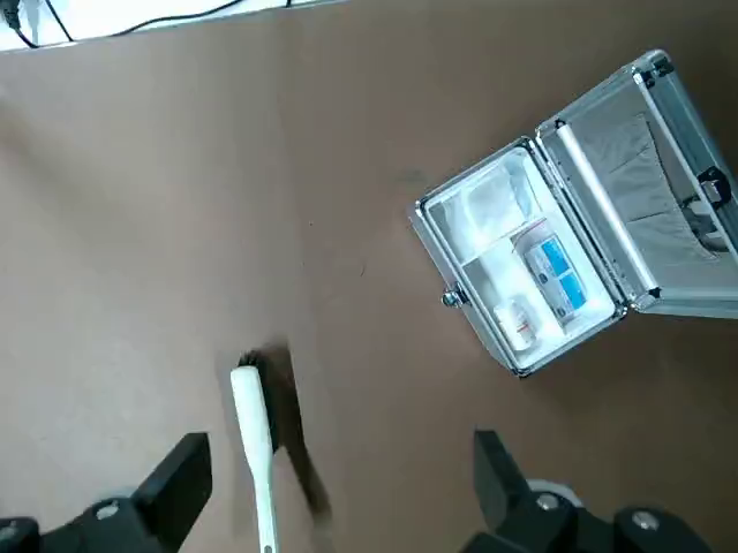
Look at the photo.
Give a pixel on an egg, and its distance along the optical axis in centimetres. no egg visible
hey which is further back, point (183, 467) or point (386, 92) point (386, 92)
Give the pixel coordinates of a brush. (256, 461)
